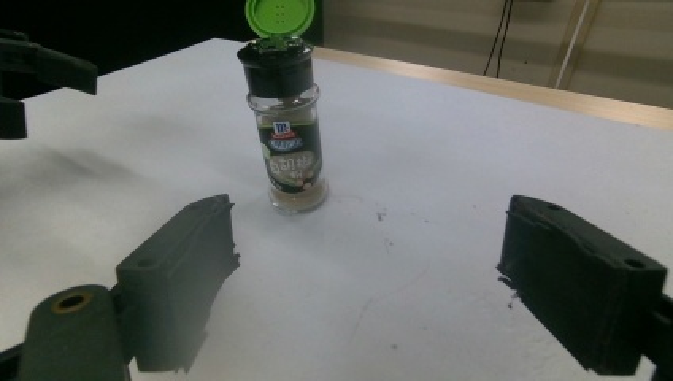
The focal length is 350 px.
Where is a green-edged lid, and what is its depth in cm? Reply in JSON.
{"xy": [278, 18], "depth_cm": 20.4}
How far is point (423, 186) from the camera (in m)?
0.247
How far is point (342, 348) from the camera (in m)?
0.159
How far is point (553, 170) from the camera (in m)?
0.254
